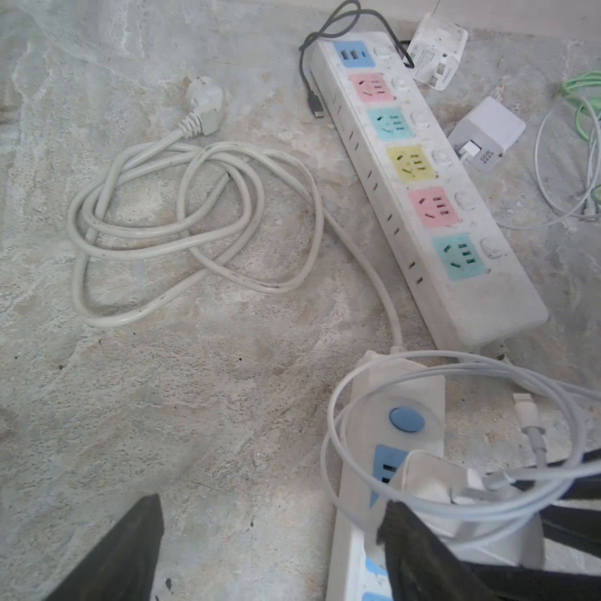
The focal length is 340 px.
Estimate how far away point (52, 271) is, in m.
0.23
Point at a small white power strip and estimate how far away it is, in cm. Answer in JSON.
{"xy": [470, 284], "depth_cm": 24.1}
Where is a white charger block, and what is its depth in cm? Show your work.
Position in the image: (490, 126)
Endpoints: (465, 116), (506, 151)
Size in pixels = √((506 − 465)² + (151 − 116)²) = 54 px
Actual size ≈ 4.8 cm
Distance = focal length × actual size / size in pixels = 340 × 4.8 / 54 = 30.2 cm
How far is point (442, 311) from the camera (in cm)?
23.7
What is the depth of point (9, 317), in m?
0.21
